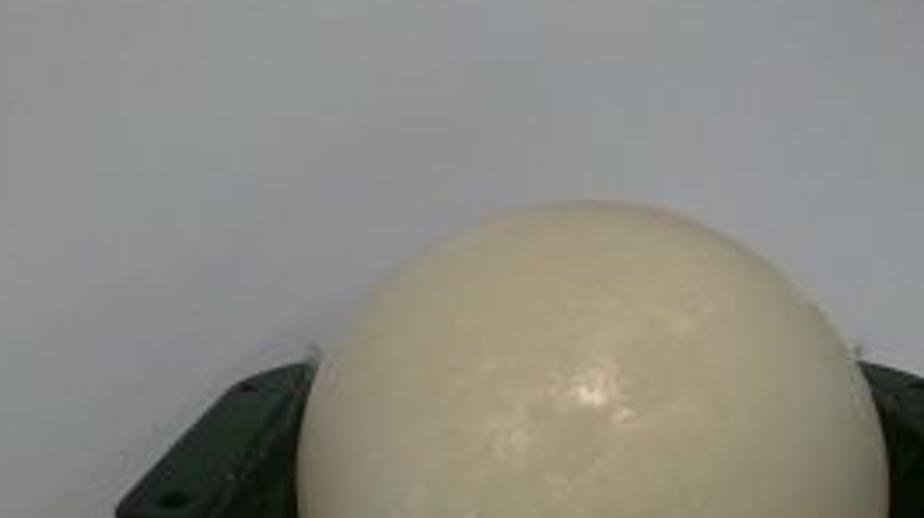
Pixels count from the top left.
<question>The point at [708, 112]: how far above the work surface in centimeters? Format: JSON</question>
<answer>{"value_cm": 0.0}</answer>
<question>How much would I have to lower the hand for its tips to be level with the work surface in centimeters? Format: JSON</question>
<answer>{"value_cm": 2.9}</answer>
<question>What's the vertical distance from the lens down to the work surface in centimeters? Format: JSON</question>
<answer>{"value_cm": 13.3}</answer>
